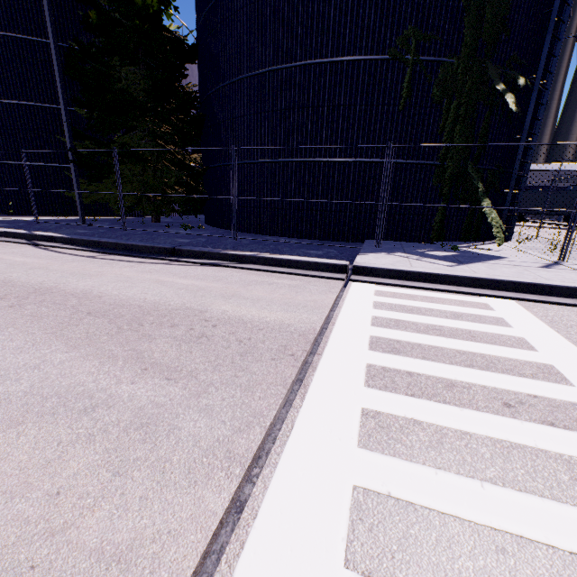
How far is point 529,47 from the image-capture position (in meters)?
10.2

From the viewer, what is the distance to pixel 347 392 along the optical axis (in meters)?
2.47

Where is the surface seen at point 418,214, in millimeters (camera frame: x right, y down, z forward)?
(4897, -2796, 10844)

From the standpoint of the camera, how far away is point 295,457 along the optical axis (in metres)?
1.83

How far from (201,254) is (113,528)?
6480 mm

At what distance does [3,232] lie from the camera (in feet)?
31.0

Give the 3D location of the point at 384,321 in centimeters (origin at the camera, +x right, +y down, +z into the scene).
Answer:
(134, 46, 403)

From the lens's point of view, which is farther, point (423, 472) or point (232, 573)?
point (423, 472)

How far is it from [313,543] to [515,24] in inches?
591

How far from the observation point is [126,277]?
5684 mm

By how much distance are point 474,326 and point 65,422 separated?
458 cm

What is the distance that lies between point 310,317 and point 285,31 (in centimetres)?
1116

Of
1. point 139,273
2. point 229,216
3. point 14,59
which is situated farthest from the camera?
point 14,59

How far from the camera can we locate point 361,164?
10.4 metres

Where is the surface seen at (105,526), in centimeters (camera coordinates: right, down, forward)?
(-89, 116, 140)

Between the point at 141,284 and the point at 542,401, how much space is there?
224 inches

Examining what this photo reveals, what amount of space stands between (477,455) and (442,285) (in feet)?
14.5

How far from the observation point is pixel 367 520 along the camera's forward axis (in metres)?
1.48

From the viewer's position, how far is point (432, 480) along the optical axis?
171cm

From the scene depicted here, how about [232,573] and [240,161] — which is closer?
[232,573]

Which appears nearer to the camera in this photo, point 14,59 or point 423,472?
point 423,472

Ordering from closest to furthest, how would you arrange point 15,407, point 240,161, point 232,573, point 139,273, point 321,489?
point 232,573 → point 321,489 → point 15,407 → point 139,273 → point 240,161

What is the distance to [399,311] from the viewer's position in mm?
4430
